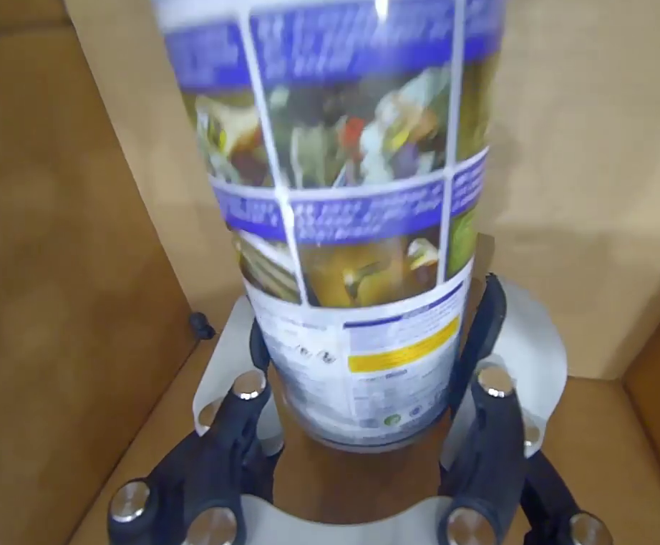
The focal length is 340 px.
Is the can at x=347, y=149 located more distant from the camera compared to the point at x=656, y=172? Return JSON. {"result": false}
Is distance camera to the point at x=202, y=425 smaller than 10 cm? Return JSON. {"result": true}
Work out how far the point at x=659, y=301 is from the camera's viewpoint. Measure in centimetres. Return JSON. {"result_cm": 11.7}
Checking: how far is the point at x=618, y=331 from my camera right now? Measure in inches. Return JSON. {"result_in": 5.1}
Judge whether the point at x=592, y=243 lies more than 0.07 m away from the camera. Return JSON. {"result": true}
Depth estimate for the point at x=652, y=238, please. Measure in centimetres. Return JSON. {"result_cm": 10.6}
